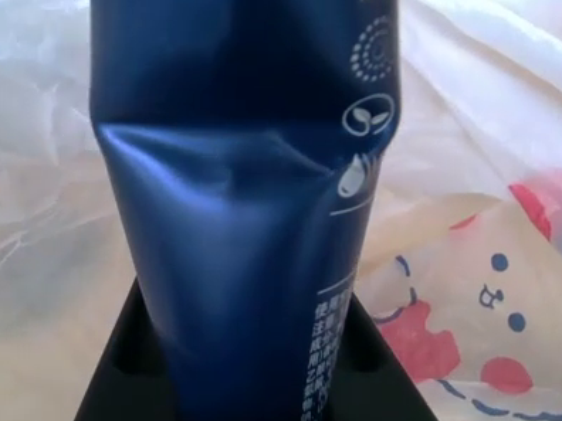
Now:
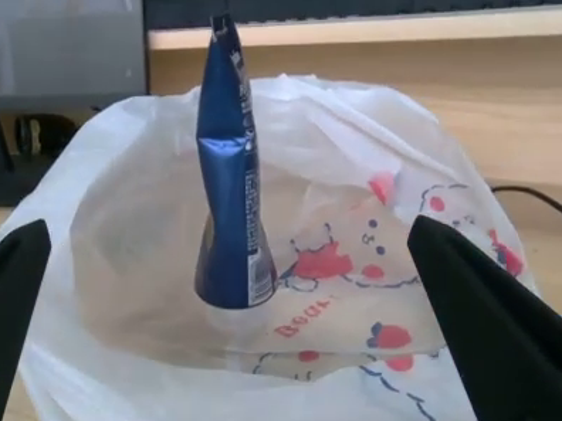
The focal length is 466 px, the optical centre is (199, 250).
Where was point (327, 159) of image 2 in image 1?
[423, 138]
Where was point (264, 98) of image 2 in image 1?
out of view
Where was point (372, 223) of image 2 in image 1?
[499, 261]
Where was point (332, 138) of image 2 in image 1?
[443, 89]
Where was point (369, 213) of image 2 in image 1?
[494, 240]
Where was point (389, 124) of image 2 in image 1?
out of view
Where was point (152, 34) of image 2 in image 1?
out of view
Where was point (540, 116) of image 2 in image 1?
out of view
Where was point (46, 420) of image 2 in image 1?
out of view
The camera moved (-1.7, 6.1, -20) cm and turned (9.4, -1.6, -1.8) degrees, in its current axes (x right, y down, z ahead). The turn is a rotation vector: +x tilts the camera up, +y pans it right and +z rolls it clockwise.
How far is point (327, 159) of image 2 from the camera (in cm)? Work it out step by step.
Same point in image 1: (423, 138)
Lens distortion: small
Without the rotation = (423, 138) rotated by (-9.4, 1.6, 1.8) degrees = (436, 223)
Disparity in x = 436 − 327 = 109 px
Pixels from centre = 436 − 199 = 237 px
Depth = (focal length × move right − pixels from centre × move ahead) / disparity = (466 × (-1.7) − 237 × (-20)) / 109 = (-792.2 − (-4740)) / 109 = 3947.8 / 109 = 36.2 cm
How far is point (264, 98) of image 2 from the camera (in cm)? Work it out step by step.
Same point in image 1: out of view, so can't triangulate
Depth by eye ≈ 35.6 cm
